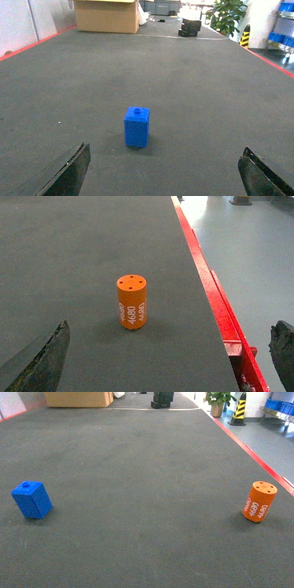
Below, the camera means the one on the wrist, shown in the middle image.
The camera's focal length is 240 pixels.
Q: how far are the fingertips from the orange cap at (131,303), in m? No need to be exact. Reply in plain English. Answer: Looks like 0.26 m.
